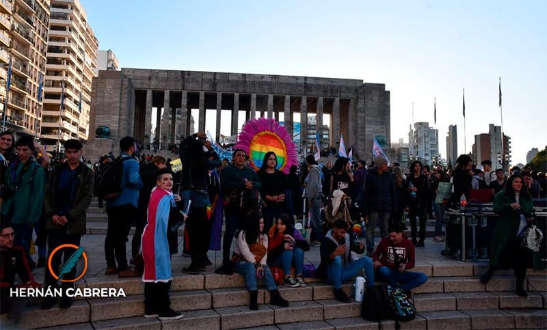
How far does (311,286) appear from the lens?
4.80m

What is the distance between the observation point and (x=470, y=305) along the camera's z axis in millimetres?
5004

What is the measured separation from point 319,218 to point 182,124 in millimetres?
32207

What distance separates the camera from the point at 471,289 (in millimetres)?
5359

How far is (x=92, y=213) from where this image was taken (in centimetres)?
1027

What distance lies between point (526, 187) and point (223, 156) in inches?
317

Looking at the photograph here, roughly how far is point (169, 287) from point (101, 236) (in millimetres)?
4868

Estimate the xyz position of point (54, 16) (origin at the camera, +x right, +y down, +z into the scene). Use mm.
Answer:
(-35667, -24260, 58344)

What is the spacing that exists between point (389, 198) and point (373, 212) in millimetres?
359

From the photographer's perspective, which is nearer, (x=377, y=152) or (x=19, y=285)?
(x=19, y=285)

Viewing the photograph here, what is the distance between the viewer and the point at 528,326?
4715 millimetres

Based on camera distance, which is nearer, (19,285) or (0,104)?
(19,285)

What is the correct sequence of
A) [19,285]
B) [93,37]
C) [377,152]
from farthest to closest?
[93,37], [377,152], [19,285]

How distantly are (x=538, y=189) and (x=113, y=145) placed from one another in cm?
3009

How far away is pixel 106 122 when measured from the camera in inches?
1283

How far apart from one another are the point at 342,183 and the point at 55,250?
4267 mm

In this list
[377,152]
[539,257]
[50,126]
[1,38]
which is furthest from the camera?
[50,126]

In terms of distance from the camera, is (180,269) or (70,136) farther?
(70,136)

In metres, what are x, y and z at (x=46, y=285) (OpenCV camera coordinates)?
(-2.38, 1.26, 3.75)

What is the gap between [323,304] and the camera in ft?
14.8

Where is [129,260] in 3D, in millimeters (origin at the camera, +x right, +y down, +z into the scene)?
(-2183, 1452, 5438)

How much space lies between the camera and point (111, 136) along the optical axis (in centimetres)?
3234

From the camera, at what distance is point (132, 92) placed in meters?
35.5
